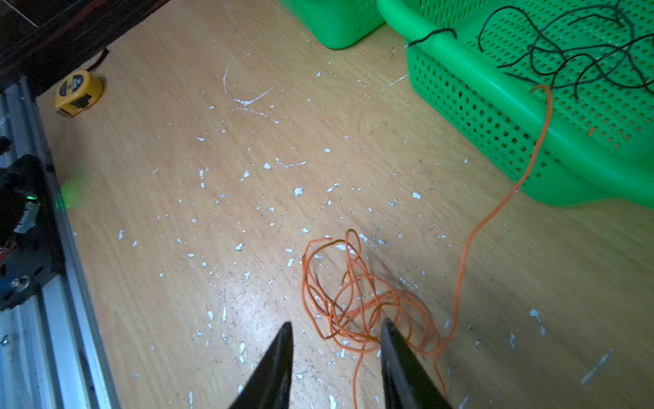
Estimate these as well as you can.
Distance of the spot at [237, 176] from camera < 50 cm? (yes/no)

yes

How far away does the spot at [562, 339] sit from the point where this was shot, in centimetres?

around 16.2 cm

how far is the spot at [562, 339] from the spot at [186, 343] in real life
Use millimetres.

around 302 mm

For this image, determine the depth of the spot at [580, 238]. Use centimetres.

around 18.0 cm

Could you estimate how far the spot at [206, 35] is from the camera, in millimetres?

around 367 mm

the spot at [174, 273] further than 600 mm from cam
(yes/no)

no

